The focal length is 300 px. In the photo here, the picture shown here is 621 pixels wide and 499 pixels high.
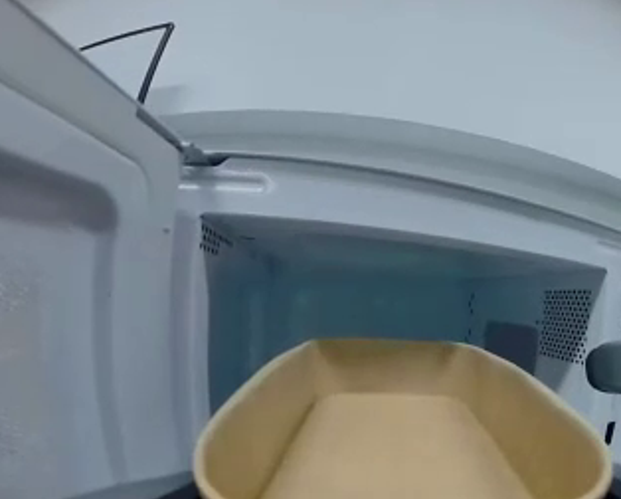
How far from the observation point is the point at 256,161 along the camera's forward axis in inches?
6.71

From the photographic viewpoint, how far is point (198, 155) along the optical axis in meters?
0.167

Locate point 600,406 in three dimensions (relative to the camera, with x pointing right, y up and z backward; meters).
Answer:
(0.228, -0.117, -0.141)

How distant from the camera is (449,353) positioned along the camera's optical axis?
138 millimetres

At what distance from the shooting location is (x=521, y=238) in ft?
0.531

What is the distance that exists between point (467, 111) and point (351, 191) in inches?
36.96

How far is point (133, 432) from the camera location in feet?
0.375

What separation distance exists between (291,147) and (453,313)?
836 mm

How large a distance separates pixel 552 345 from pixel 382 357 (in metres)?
0.188

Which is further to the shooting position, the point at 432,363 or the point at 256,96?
the point at 256,96

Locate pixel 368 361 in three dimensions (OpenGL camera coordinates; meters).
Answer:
(0.030, -0.061, -0.155)

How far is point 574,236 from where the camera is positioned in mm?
160

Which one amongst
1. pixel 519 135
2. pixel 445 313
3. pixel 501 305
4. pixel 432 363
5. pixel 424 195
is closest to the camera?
pixel 432 363

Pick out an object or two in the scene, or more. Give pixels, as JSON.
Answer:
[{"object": "tan oval food container", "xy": [400, 478]}]

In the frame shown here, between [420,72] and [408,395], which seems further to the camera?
[420,72]

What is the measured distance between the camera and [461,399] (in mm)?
127

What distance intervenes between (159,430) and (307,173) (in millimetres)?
151

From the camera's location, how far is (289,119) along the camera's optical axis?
0.982 m
